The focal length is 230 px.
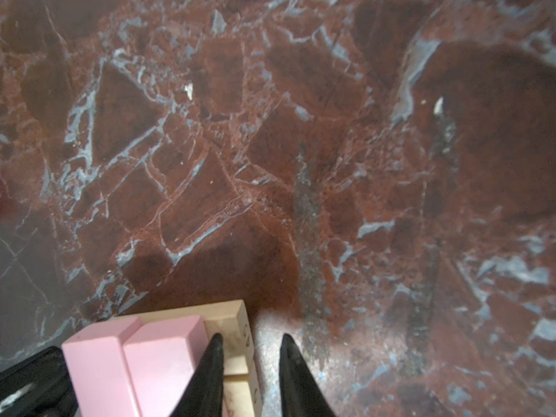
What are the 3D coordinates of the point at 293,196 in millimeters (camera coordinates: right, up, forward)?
(6, 5, 106)

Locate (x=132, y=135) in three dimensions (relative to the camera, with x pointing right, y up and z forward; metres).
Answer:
(-0.072, 0.034, 0.108)

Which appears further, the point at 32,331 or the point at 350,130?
the point at 32,331

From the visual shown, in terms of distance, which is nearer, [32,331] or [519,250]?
[519,250]

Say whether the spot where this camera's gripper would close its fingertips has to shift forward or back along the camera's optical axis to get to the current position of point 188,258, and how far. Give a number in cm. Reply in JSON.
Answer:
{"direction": "forward", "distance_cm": 1.9}

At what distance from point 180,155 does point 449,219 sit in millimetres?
117

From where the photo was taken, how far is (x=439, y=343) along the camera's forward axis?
0.107 m

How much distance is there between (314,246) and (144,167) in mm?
89

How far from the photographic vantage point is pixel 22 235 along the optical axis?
0.388ft

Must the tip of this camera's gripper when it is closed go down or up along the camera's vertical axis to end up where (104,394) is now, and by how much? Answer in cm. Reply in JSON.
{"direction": "down", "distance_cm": 2.0}

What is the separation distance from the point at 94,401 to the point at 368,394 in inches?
4.65

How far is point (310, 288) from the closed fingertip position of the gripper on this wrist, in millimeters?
35

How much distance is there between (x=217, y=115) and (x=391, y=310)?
0.110 meters

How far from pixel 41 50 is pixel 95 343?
0.138 m

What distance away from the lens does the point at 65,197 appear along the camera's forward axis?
11.4 centimetres

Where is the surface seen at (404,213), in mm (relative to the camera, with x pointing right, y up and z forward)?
(50, -2, 103)

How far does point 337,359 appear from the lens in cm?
11.0

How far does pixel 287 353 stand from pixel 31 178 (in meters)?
0.157

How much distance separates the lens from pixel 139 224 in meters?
0.112

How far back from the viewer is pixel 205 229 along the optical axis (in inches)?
4.32

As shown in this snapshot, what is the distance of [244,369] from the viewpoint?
0.099 meters

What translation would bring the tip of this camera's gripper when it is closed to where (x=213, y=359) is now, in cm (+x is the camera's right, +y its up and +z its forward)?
(-0.9, 0.4, -1.7)

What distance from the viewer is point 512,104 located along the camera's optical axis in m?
0.097

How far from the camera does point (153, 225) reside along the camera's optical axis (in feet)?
0.366
